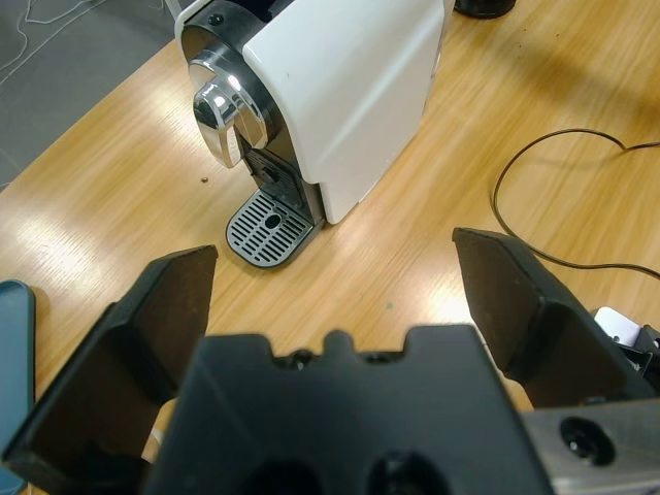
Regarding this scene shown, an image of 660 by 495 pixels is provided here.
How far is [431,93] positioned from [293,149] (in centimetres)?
29.5

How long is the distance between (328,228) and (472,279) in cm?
26.4

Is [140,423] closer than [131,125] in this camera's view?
Yes

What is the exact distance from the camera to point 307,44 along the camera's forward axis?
176mm

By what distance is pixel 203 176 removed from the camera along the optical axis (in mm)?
397

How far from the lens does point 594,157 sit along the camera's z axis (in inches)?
14.40

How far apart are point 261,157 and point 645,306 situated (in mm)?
408

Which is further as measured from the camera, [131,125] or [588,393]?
[131,125]

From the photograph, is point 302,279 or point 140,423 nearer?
point 140,423

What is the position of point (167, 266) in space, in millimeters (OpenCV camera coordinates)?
(-50, 0, 90)

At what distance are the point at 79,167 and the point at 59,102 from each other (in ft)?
5.67

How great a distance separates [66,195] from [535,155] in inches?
23.85

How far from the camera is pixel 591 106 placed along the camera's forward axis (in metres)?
0.39

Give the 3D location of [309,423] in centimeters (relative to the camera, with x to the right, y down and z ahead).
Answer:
(-0.4, 2.3, 4.6)

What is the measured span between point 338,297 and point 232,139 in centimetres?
18.8

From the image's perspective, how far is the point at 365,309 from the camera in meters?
0.33

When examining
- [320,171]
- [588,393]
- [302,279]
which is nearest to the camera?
[588,393]

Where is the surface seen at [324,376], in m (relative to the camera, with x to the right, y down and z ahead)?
(-0.002, 0.018, 0.052)

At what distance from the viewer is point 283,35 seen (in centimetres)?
16.7

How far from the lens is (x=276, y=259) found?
1.075 feet

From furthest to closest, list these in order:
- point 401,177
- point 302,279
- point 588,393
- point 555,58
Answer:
point 555,58
point 401,177
point 302,279
point 588,393

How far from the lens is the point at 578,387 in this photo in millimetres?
70

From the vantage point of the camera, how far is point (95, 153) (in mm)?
423
